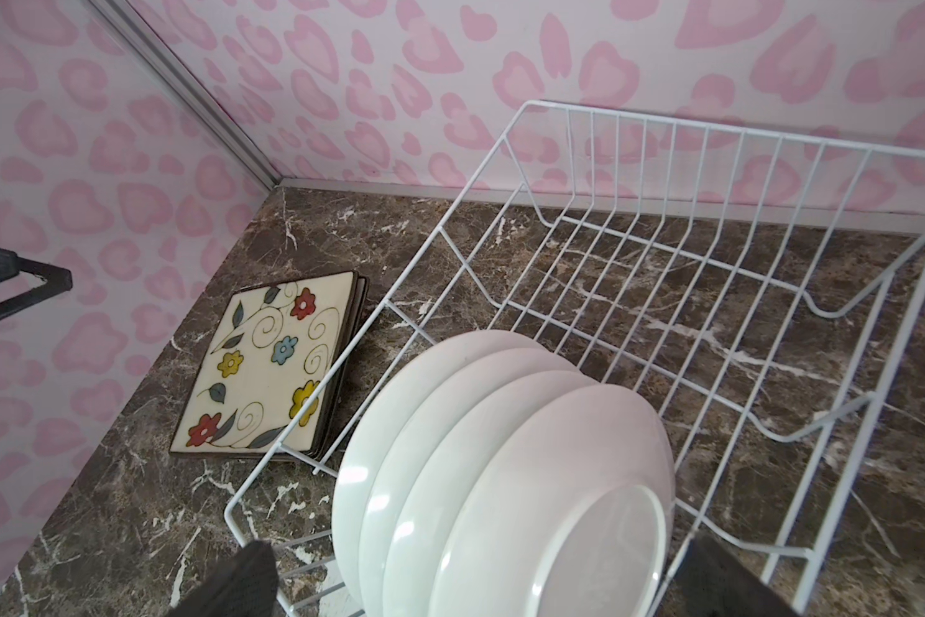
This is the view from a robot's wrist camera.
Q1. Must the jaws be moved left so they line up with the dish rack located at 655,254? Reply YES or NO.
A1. NO.

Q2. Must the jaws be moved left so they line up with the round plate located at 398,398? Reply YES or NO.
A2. YES.

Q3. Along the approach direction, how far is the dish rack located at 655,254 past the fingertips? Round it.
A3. 35cm.

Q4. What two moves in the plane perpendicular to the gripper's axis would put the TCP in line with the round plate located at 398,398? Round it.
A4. Left: 4cm, then down: 5cm.

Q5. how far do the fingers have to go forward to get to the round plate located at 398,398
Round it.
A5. 13cm.

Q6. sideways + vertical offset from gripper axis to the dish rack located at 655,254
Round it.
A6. Right: 18cm, then down: 4cm.

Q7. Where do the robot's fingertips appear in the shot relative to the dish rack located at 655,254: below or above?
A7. Below.

